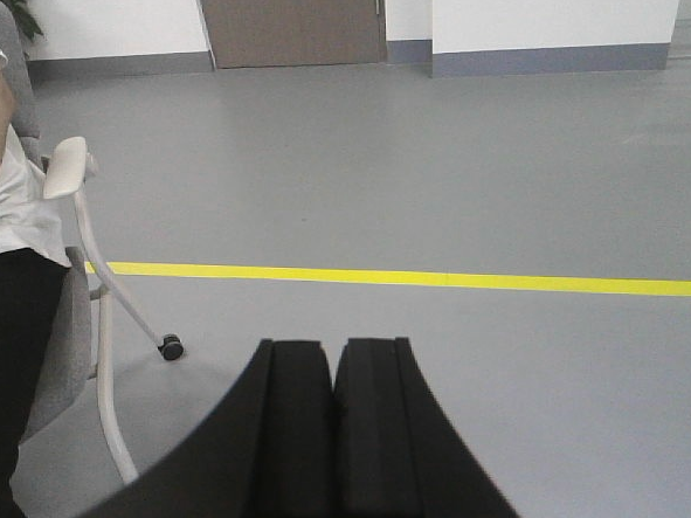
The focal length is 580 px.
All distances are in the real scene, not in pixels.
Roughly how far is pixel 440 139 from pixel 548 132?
380mm

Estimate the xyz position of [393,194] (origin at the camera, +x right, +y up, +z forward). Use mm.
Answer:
(154, 206, 1839)

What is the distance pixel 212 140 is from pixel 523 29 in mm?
1383

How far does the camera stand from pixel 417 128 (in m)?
2.213

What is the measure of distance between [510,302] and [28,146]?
104.8cm

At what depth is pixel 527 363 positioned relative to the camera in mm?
1236

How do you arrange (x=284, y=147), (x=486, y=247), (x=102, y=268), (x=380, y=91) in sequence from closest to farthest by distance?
(x=102, y=268) → (x=486, y=247) → (x=284, y=147) → (x=380, y=91)

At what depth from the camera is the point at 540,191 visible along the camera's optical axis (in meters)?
1.766

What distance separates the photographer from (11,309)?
0.701 metres

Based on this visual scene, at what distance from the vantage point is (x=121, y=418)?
122.4cm

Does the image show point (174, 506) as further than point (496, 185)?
No

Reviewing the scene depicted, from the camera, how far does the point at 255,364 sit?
0.114 m

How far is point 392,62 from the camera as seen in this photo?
2.836 meters

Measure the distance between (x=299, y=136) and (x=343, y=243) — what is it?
2.547 ft

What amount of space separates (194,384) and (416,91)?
1708 mm

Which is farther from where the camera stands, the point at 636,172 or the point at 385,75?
the point at 385,75

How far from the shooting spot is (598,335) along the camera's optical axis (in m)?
1.279

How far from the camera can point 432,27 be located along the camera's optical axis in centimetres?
248.9

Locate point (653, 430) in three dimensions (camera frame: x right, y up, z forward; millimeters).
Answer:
(554, -309, 1081)

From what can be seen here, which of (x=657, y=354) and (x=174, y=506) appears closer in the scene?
(x=174, y=506)

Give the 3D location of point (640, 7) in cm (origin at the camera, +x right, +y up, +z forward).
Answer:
(117.5, 100.5, 230.6)

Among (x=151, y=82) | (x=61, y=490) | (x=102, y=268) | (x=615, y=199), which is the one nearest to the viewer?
(x=102, y=268)
